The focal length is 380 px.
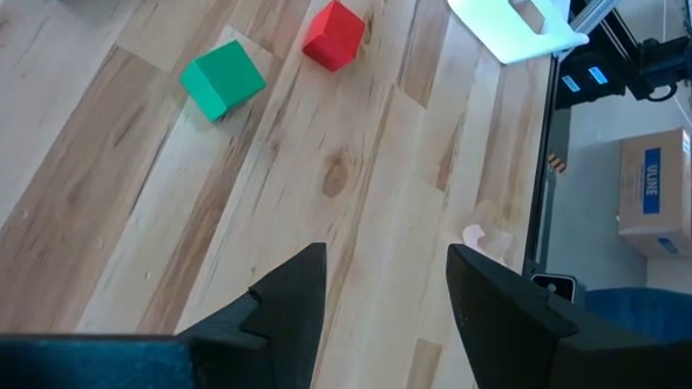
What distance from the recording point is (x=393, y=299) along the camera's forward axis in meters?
0.301

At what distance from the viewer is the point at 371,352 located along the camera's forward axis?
0.933ft

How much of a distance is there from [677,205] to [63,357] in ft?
11.135

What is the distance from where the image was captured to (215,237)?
23.0 centimetres

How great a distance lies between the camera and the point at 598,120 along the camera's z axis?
2.802 m

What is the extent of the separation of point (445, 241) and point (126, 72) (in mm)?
271

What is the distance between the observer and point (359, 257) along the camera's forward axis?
11.30 inches

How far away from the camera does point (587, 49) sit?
59.6 cm

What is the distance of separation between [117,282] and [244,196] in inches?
3.25

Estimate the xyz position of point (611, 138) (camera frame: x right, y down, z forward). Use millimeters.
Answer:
(2074, -435, 2870)

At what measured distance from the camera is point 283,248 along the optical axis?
253 millimetres

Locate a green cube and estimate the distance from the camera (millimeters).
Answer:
(222, 79), 210 millimeters

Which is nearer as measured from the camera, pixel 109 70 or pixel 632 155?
pixel 109 70

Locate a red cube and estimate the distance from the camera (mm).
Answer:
(334,34), 258 mm

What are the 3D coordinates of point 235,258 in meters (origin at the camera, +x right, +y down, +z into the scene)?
(-0.068, 0.039, 0.235)

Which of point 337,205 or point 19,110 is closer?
point 19,110

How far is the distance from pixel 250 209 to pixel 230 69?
8.4 cm

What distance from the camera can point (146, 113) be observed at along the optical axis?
215 mm

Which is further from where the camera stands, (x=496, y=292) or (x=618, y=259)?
(x=618, y=259)
